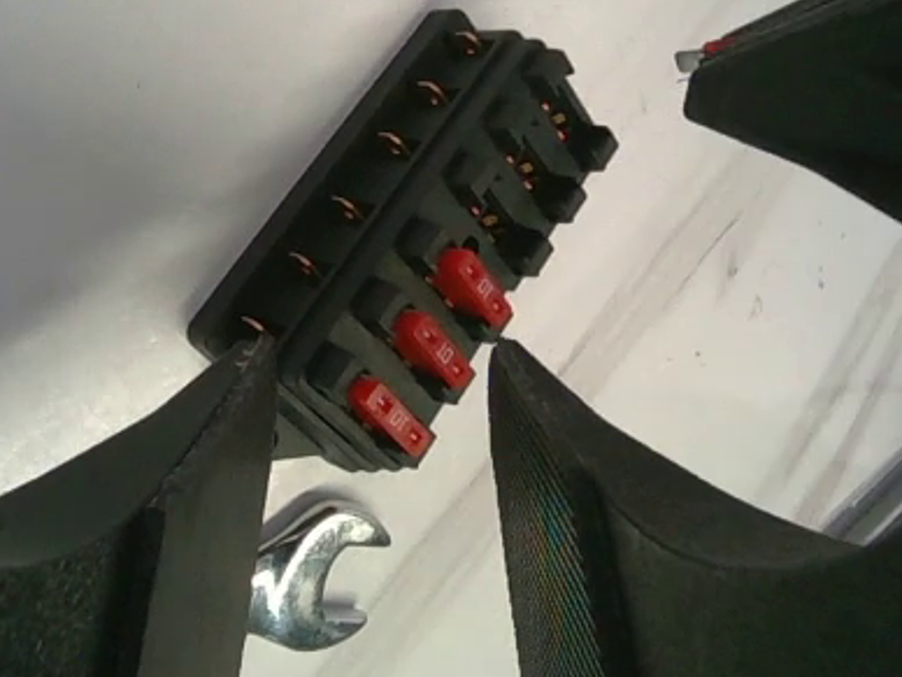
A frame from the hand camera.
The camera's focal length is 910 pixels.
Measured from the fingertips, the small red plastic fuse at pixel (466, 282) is 3.7 centimeters away.
